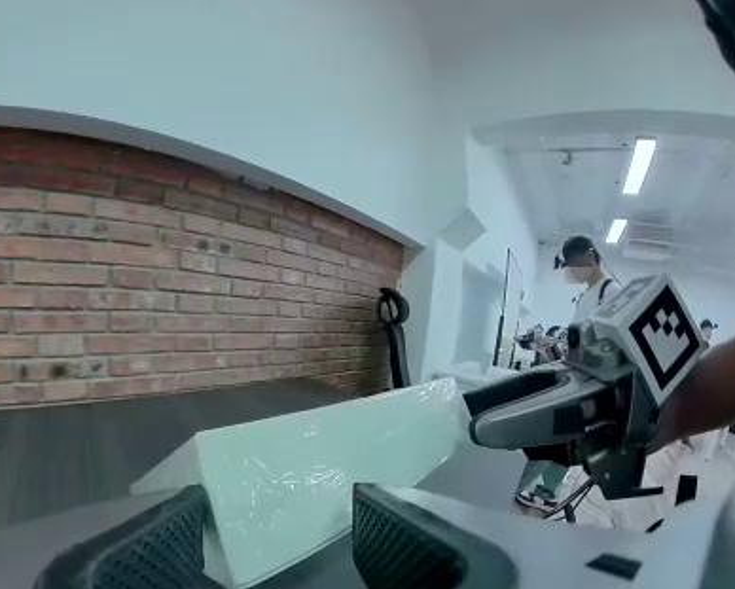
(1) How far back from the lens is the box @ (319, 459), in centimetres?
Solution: 10 centimetres
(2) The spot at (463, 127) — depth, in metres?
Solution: 1.57 metres
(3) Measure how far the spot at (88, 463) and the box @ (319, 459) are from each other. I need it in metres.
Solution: 0.51 metres
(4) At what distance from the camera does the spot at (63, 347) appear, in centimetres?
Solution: 42 centimetres
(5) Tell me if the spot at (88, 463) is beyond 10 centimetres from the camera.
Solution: Yes
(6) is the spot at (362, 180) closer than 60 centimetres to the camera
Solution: No
